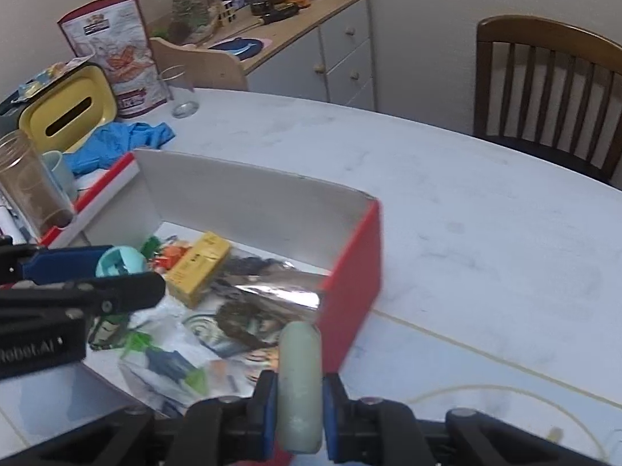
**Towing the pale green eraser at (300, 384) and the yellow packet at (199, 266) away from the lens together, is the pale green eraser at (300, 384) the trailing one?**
Yes.

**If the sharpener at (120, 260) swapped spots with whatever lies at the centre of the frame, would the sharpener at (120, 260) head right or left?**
Right.

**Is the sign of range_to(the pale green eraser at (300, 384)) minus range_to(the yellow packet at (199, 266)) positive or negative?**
Negative.

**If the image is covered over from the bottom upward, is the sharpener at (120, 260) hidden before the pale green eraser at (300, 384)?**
No.

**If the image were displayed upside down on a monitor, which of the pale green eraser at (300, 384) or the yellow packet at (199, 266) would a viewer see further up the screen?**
The pale green eraser.

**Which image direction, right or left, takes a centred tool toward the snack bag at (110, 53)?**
Left.

